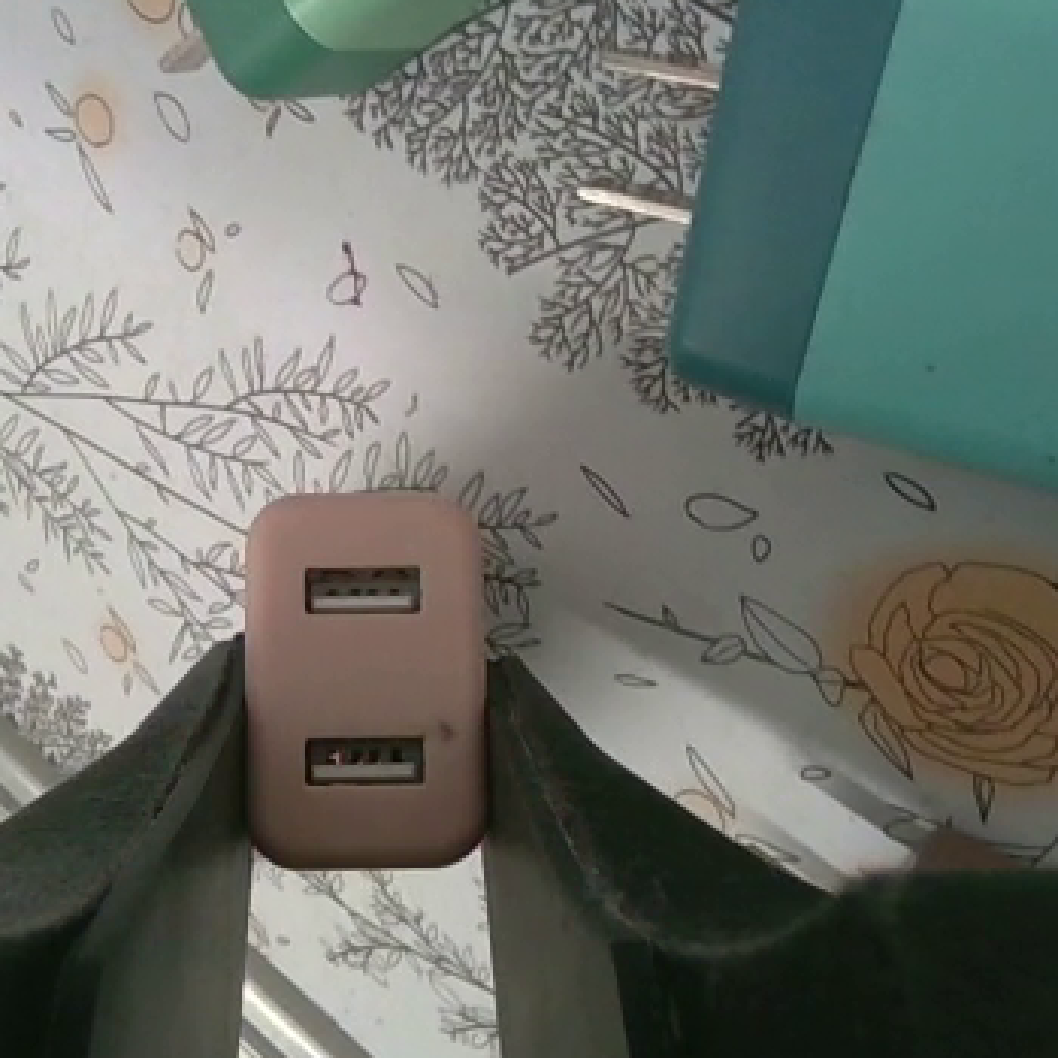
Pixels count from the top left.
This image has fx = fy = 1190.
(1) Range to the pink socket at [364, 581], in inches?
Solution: 5.1 inches
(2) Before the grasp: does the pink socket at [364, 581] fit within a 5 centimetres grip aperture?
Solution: yes
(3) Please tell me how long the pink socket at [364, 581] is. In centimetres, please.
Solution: 4.0 centimetres
